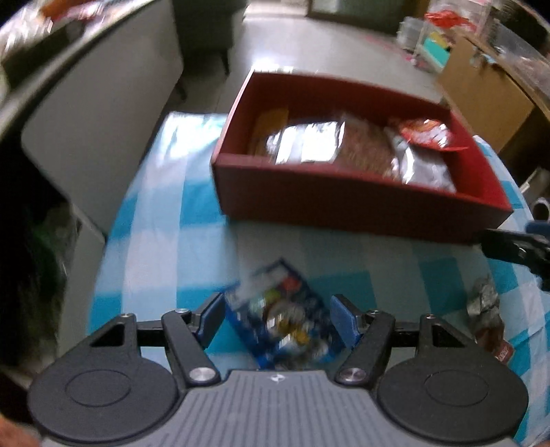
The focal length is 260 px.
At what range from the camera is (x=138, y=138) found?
442 millimetres

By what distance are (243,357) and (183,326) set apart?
0.104m

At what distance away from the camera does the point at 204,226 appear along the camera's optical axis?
222 millimetres

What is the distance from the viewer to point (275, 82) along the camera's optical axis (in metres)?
0.267

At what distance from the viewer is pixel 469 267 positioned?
0.217 metres

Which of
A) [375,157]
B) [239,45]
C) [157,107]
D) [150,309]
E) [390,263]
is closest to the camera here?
[150,309]

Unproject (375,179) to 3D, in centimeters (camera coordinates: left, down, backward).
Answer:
(-6.8, -4.3, -16.6)

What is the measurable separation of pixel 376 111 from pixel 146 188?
0.949ft

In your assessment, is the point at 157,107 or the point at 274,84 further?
the point at 157,107

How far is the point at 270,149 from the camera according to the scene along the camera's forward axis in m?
0.255

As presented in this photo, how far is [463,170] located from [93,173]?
51.1cm

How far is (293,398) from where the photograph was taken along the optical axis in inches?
2.05

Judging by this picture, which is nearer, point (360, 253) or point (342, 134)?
point (360, 253)

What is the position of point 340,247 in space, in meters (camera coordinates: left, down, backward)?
(-0.056, 0.006, -0.220)

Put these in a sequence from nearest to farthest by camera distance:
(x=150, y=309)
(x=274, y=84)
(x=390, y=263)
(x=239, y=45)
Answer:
(x=150, y=309) → (x=390, y=263) → (x=274, y=84) → (x=239, y=45)

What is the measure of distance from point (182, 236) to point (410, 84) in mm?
1150

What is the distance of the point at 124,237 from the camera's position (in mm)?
221

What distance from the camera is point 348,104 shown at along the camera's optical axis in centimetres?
28.0

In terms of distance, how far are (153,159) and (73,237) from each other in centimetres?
15.3

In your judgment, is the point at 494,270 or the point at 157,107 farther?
the point at 157,107

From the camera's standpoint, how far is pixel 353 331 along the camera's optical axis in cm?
9.9

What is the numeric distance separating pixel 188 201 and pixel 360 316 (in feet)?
0.628

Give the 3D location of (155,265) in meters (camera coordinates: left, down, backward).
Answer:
(0.105, 0.022, -0.204)
